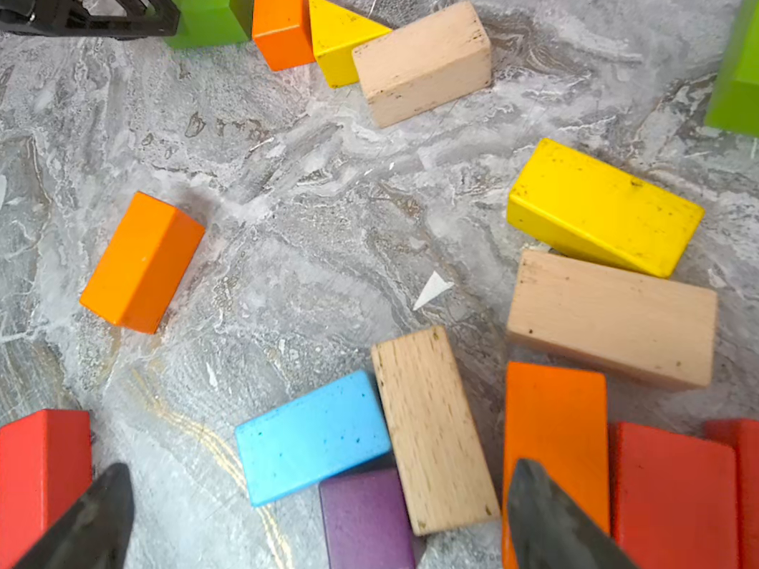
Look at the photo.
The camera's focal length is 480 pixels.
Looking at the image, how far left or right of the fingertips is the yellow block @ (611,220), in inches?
Right 4.1 inches.
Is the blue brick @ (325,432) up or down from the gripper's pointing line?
Down.
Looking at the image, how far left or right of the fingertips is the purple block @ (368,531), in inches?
Right 0.6 inches.
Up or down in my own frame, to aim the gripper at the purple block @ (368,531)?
Down.
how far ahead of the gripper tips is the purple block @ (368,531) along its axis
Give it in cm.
About 4.0 centimeters.
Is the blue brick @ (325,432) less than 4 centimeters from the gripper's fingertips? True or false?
False.
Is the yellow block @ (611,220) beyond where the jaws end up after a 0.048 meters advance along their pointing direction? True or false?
True.
